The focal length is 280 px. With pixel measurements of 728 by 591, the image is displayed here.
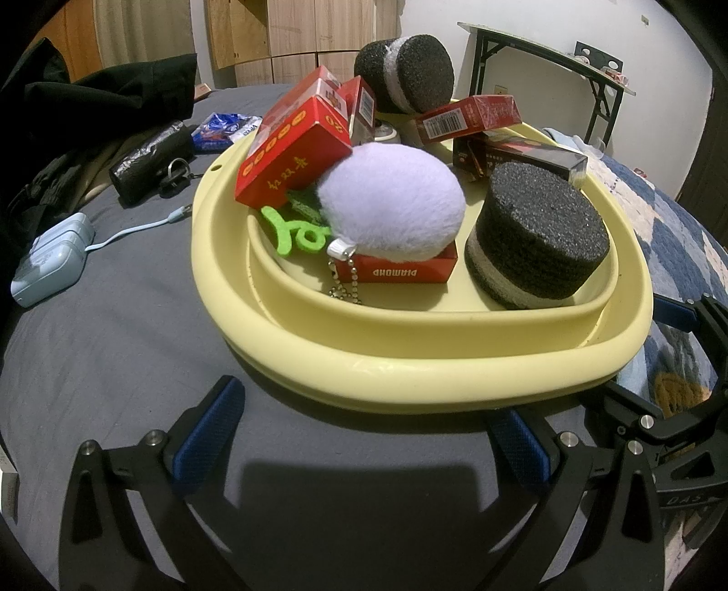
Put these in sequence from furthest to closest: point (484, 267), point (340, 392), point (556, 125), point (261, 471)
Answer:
point (556, 125) → point (484, 267) → point (261, 471) → point (340, 392)

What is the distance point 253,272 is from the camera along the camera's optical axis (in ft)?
0.362

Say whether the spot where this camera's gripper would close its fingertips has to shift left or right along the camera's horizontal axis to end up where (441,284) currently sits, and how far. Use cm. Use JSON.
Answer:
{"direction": "right", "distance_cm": 3.9}

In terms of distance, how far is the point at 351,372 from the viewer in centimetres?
7.0

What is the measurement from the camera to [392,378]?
0.068 meters

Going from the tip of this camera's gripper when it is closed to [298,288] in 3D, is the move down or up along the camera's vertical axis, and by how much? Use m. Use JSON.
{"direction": "up", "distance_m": 0.039}

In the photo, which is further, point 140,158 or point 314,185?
point 140,158

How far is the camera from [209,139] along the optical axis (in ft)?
0.730

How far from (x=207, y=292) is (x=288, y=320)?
0.031m

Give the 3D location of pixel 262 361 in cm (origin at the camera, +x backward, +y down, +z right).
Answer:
(-7.6, 1.8, -2.8)

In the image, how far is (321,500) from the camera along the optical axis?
8.4 centimetres

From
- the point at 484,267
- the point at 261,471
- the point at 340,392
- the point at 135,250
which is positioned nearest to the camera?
the point at 340,392

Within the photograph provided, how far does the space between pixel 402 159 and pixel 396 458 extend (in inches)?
4.41

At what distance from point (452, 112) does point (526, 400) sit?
0.156m

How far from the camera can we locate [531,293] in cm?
10.3

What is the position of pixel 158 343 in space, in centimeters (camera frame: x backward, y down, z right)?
(-12.0, 2.3, -10.7)

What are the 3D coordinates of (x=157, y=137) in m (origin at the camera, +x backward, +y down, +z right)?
(-0.183, -0.155, -0.194)

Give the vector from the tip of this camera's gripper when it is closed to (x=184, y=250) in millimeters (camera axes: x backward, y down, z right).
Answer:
(-27, -67, -115)

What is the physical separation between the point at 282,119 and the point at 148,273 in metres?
0.129

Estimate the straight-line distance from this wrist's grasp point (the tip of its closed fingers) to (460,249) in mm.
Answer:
83

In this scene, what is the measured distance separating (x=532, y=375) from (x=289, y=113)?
0.139 m

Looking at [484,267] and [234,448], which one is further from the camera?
[484,267]

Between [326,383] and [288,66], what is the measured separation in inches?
82.49

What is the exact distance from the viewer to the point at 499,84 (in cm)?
133.5

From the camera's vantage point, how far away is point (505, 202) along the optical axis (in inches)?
3.72

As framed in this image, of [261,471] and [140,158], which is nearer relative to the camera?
[261,471]

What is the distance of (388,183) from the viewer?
0.293 feet
